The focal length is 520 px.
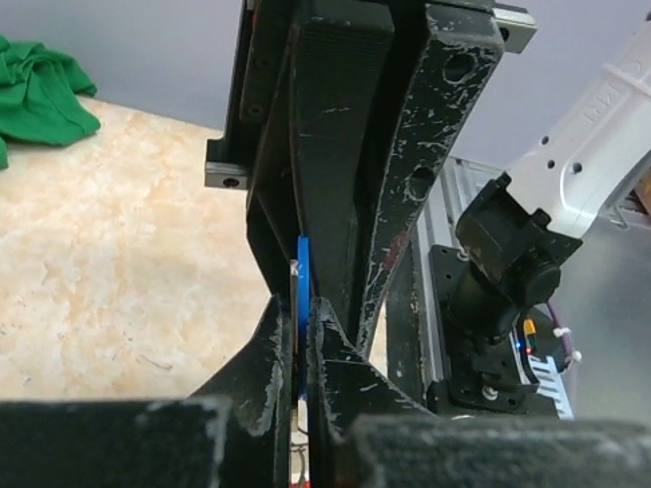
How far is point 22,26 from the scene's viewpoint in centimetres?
66.2

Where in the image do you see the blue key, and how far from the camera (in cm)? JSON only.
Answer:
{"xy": [301, 281], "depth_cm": 12.4}

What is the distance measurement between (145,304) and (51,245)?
0.107 metres

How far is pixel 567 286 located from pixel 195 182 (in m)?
0.436

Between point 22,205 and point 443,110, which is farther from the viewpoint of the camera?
point 22,205

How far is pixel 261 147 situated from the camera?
0.545 ft

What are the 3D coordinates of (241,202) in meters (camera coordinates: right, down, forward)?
(-0.093, -0.045, 0.569)

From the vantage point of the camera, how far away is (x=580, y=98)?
0.389 metres

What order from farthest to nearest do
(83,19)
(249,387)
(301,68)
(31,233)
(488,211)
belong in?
(83,19), (31,233), (488,211), (301,68), (249,387)

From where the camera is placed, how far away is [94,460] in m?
0.032

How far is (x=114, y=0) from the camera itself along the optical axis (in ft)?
2.090

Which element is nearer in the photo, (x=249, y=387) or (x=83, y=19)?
(x=249, y=387)

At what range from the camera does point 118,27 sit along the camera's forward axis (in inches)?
25.87

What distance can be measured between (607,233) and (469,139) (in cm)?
22.1

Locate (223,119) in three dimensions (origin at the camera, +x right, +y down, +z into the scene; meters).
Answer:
(-0.144, -0.175, 0.730)

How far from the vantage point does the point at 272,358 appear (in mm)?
97

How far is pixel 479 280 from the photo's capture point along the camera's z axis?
0.465 metres

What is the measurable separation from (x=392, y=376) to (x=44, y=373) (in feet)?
0.932
